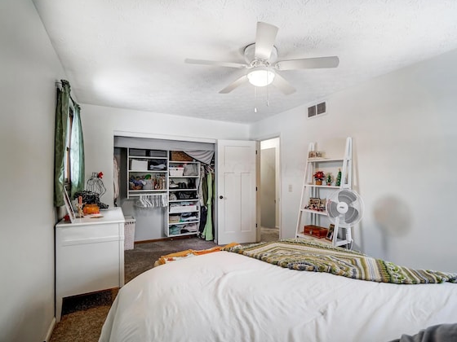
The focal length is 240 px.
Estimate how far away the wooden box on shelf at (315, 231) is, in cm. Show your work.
Edge pixels: (303, 228), (327, 234)
Physical size ≈ 31.3 cm
Size in pixels = √((327 − 303)² + (234 − 228)²) = 25 px
Depth = focal length × physical size / size in pixels = 240 × 31.3 / 25 = 300.5 cm
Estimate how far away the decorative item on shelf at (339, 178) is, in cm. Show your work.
Edge pixels: (339, 168), (337, 186)
Physical size ≈ 22.0 cm
Size in pixels = √((339 − 337)² + (186 − 168)²) = 18 px
Depth = focal length × physical size / size in pixels = 240 × 22.0 / 18 = 293.3 cm
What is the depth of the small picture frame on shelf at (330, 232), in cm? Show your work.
Edge pixels: (332, 224), (328, 239)
Physical size ≈ 19.9 cm
Size in pixels = √((332 − 328)² + (239 − 224)²) = 16 px
Depth = focal length × physical size / size in pixels = 240 × 19.9 / 16 = 298.5 cm
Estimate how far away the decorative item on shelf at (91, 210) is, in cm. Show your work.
Edge pixels: (82, 210), (99, 208)
Physical size ≈ 19.6 cm
Size in pixels = √((99 − 82)² + (210 − 208)²) = 17 px
Depth = focal length × physical size / size in pixels = 240 × 19.6 / 17 = 276.7 cm
